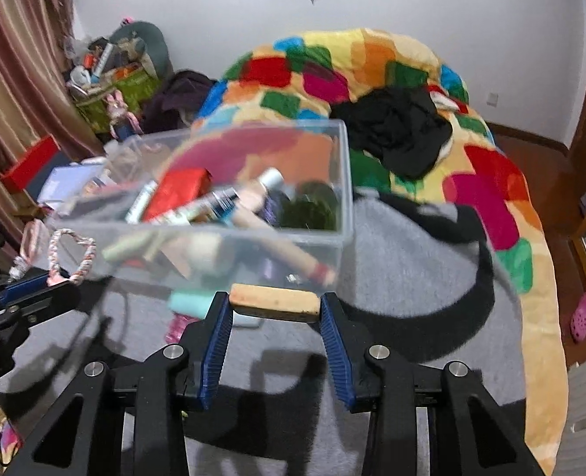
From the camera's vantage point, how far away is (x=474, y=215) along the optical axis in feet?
0.819

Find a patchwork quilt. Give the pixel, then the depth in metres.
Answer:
(366, 70), 0.672 metres

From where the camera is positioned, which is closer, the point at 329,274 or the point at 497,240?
the point at 329,274

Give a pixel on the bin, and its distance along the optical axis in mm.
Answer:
(344,189), 164 mm

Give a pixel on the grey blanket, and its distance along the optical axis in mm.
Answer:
[401, 303], 185 mm

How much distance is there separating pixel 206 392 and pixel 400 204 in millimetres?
226

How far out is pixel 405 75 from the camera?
0.654 meters

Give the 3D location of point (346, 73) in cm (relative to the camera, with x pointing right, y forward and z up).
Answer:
(16.7, 69.1, 48.7)

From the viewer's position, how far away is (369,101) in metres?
0.608

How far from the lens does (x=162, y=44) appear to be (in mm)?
1275

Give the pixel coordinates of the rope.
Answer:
(72, 257)

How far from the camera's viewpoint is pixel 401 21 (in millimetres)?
1098

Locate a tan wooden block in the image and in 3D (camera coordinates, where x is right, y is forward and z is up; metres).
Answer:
[274, 303], at (-0.007, 0.111, -0.027)

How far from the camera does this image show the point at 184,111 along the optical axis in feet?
2.770

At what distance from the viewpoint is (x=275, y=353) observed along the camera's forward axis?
165 mm

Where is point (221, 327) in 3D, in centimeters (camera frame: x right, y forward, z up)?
(-2.6, 9.3, -3.3)

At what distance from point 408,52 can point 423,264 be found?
2.511 feet

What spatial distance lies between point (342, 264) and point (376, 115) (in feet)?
1.596

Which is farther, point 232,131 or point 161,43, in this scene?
point 161,43

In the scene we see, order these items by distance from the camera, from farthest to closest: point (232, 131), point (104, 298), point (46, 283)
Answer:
point (232, 131) > point (104, 298) > point (46, 283)

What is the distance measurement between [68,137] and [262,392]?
1.962 m

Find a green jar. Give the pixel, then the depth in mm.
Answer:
(314, 208), 188 mm

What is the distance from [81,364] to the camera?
151 mm
